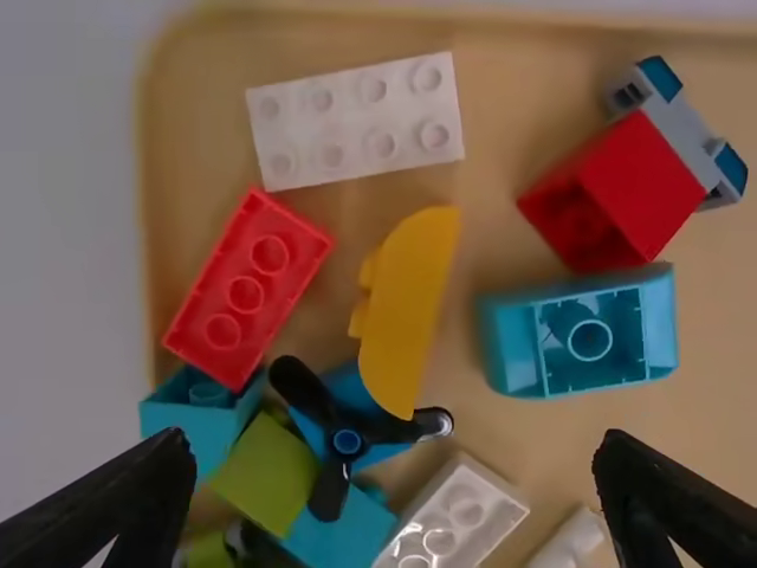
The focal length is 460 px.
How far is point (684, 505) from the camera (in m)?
0.067
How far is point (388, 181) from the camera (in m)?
0.156
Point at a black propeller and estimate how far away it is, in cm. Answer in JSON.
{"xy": [344, 444], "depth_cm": 15.2}
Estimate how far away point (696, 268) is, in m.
0.154
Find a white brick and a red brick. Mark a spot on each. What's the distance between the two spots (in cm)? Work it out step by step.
White brick: pixel (356, 118), depth ≈ 14.6 cm
Red brick: pixel (245, 290), depth ≈ 16.0 cm
Difference across the image ≈ 6.7 cm
Depth difference = 16.0 − 14.6 = 1.4 cm
Straight-line distance = √(difference across the image² + depth difference²) = √(6.7² + 1.4²) = 6.8 cm
